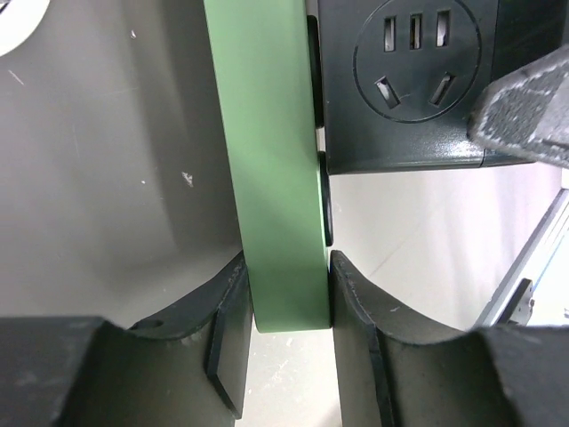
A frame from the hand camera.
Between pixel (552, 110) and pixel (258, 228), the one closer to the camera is pixel (552, 110).
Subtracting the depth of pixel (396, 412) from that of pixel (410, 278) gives 205 mm.
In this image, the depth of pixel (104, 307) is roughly 123 mm.
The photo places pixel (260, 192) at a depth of 111 mm.
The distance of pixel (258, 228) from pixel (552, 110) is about 82 mm.
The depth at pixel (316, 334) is 204 mm.
